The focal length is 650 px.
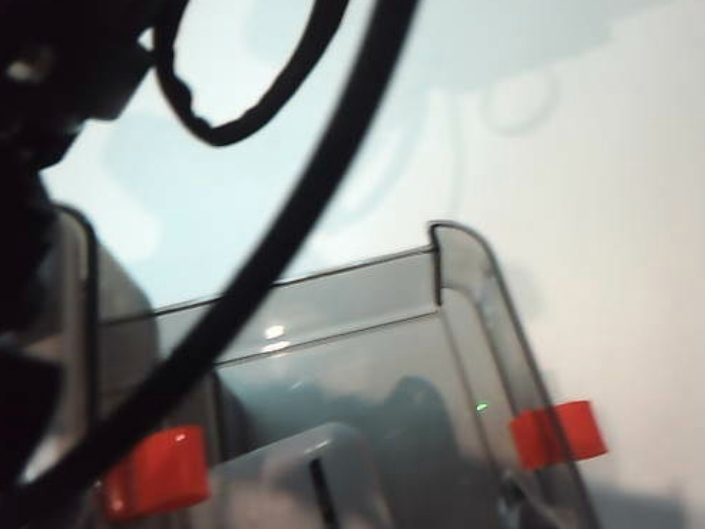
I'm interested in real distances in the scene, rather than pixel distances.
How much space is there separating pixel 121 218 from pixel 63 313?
18.5cm

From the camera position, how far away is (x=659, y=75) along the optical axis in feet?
1.070

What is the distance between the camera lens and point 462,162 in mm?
317

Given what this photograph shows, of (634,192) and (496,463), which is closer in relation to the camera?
(496,463)

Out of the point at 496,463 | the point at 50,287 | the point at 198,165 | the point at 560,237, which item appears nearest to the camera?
the point at 50,287

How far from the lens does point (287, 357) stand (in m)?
0.283

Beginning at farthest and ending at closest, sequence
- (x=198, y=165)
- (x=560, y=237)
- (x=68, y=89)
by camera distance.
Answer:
(x=198, y=165) → (x=560, y=237) → (x=68, y=89)

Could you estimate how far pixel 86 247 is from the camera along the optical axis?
0.164 metres

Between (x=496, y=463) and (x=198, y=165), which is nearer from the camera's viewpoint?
(x=496, y=463)

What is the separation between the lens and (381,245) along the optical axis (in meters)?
0.302

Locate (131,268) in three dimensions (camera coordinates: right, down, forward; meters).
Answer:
(-0.106, 0.002, 0.315)

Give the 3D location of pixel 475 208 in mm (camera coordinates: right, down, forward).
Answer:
(58, -26, 305)

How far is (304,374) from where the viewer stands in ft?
0.914

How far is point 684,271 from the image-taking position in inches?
10.93

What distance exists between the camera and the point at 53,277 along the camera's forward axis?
0.151m

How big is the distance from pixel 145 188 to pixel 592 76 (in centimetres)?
23.7

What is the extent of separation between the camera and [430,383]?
0.885ft

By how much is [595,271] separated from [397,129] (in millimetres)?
120

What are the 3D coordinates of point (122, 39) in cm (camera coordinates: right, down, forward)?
(-3.7, -3.6, 10.3)

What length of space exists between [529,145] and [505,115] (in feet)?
0.073

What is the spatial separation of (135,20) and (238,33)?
294 millimetres

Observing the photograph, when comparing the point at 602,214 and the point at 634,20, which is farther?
the point at 634,20

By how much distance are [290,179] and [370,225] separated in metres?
0.050
